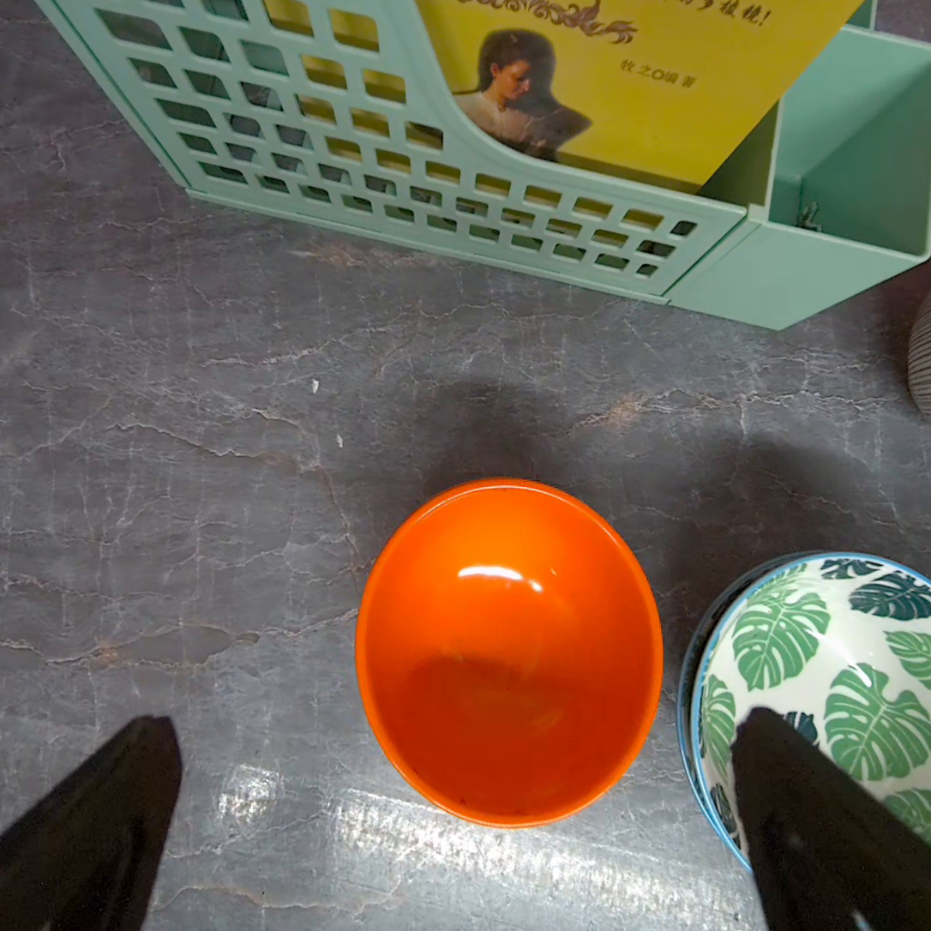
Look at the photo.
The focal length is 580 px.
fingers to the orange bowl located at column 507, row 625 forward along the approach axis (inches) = 4.9
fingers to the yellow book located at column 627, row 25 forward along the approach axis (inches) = 5.3
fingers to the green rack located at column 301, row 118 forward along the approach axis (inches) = 7.1
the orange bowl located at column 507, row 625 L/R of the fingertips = right
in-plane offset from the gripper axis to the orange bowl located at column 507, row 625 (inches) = right by 0.9 / down by 4.1
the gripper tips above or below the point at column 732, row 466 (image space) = below
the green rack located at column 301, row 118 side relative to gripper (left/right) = left
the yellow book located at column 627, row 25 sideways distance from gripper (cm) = right by 5.1
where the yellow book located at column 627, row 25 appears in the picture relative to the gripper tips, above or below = above
